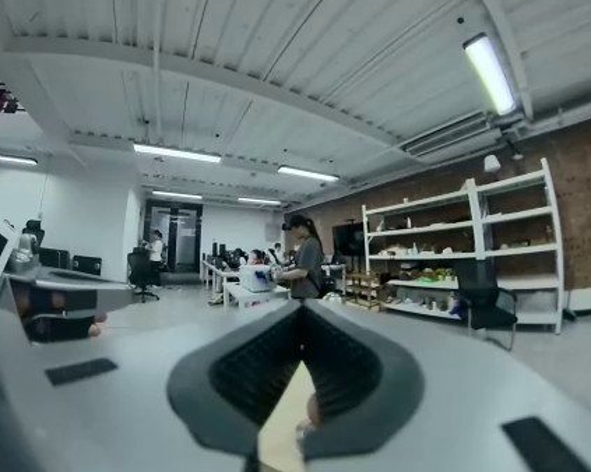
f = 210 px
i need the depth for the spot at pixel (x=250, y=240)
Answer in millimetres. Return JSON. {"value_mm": 5899}
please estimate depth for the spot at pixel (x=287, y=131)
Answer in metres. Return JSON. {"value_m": 2.753}
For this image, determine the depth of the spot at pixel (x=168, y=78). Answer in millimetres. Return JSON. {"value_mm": 1552}
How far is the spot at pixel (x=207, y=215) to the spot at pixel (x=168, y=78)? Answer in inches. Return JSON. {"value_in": 165.8}
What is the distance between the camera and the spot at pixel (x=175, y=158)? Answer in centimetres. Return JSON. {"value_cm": 347.9}
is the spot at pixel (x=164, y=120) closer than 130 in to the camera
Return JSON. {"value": true}
